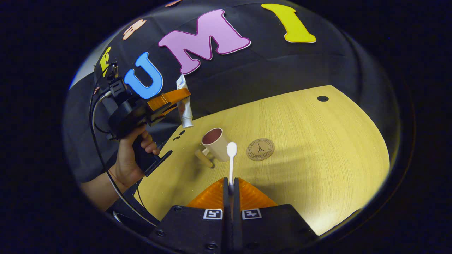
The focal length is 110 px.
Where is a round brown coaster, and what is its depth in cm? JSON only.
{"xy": [260, 149], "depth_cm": 33.5}
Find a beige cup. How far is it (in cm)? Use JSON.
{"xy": [216, 144], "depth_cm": 31.5}
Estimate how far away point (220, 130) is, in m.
0.358
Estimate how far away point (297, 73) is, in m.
0.407
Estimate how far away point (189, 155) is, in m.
0.488
